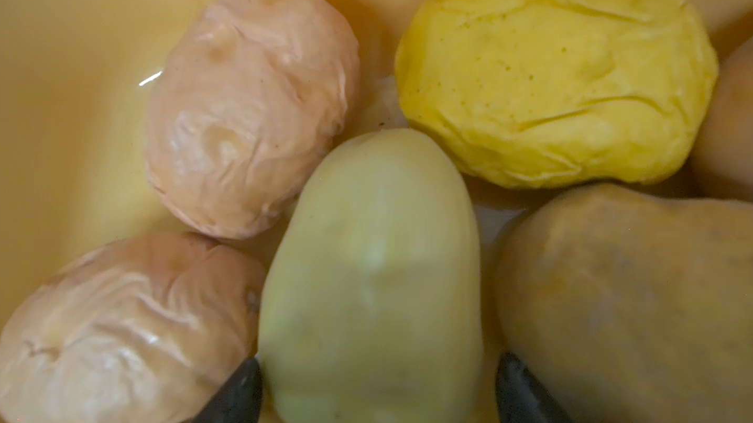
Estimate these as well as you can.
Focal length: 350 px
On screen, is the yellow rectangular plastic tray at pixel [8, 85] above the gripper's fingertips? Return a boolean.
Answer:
True
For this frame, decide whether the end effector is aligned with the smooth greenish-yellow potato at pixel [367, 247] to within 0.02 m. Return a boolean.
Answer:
False
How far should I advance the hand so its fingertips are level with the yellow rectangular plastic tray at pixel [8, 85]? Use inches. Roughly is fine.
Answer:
2 in
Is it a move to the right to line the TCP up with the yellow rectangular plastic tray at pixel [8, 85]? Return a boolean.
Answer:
False
